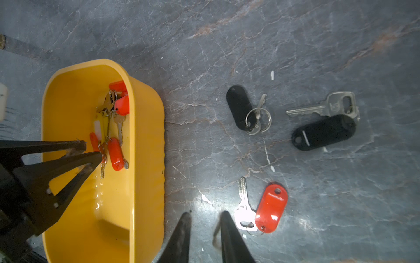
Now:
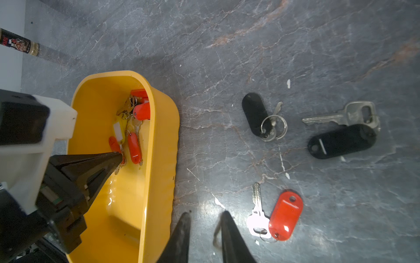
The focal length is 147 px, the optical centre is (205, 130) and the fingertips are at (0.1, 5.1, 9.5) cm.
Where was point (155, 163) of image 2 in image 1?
[139, 160]
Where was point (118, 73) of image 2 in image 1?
[93, 63]
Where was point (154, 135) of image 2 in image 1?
[136, 128]
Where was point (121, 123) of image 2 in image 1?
[102, 122]
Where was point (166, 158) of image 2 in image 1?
[151, 153]
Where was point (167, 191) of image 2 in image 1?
[156, 187]
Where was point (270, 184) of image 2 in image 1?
[256, 178]
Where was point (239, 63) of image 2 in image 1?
[222, 55]
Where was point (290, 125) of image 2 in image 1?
[274, 117]
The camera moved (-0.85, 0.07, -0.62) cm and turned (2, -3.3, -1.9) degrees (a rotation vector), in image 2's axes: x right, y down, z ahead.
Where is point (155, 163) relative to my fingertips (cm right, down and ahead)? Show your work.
Match in image 1: (139, 160)
Lens distortion: small
Corrected for the turn = (139, 160) rotated by (-2, 3.3, 1.9) degrees = (147, 163)
Shift in x = 147 − 155 = -8 px, too small to triangulate
Depth ≈ 15.3 cm
Right of the camera ≈ -5.2 cm
Down from the camera ≈ 3.2 cm
From the fingertips = (right, down, depth) − fingertips = (-5.2, 3.2, 15.3) − (0.1, 5.1, 9.5) = (-5.3, -1.9, 5.8) cm
Between the fingers? no
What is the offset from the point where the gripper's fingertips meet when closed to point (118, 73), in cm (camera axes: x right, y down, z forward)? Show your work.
Match in image 1: (93, 63)
Lens distortion: small
Corrected for the turn = (93, 63) rotated by (-2, 3.3, 1.9) degrees = (109, 68)
Shift in x = 109 − 118 = -9 px, too small to triangulate
Depth ≈ 17.5 cm
Right of the camera ≈ -10.4 cm
Down from the camera ≈ -6.3 cm
From the fingertips = (right, down, depth) − fingertips = (-10.4, -6.3, 17.5) − (0.1, 5.1, 9.5) = (-10.5, -11.4, 8.0) cm
Between the fingers? no
